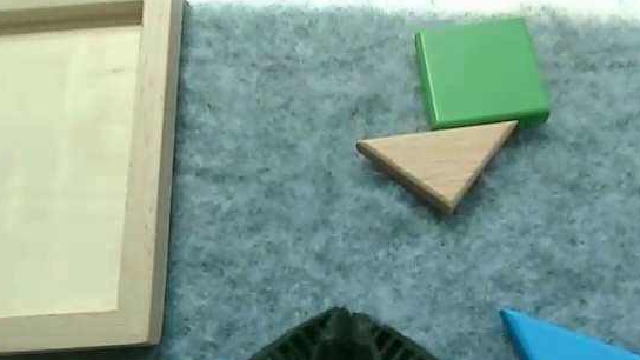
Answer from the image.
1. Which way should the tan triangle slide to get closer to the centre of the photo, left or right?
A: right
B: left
B
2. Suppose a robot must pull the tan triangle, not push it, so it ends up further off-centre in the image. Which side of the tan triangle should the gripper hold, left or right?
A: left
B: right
B
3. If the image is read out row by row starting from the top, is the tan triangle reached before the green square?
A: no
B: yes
A
